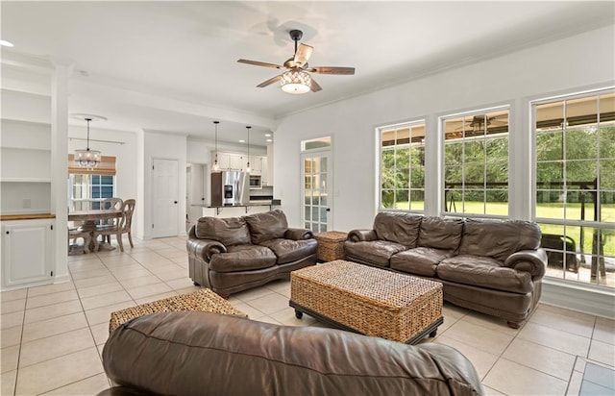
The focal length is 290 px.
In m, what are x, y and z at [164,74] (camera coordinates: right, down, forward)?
(-2.12, -1.83, 4.26)

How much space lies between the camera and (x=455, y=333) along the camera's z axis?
2543 mm

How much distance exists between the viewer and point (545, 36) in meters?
3.22

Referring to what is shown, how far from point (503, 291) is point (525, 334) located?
37 centimetres

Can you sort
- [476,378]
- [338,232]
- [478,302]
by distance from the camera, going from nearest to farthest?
[476,378] → [478,302] → [338,232]

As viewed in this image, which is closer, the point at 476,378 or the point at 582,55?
the point at 476,378

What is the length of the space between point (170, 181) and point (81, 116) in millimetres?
2293

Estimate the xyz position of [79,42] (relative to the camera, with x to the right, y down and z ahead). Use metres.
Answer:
(-2.68, -1.82, 3.37)

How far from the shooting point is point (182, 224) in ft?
25.3

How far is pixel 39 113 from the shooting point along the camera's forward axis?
424 centimetres

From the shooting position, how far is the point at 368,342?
0.69 metres

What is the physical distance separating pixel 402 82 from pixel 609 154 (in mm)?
2656

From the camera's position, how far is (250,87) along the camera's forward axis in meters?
4.86

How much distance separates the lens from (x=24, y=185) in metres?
4.07

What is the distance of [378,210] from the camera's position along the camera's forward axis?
4.98m

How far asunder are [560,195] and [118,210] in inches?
288

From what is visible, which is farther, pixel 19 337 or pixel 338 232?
pixel 338 232

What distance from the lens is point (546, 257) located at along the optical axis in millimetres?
3074

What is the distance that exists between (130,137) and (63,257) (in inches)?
173

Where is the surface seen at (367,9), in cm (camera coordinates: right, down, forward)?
(57, -179, 273)

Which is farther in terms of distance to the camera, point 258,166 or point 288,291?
point 258,166

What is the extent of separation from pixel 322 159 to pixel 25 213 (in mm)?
4697

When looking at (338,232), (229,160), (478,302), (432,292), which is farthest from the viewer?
(229,160)
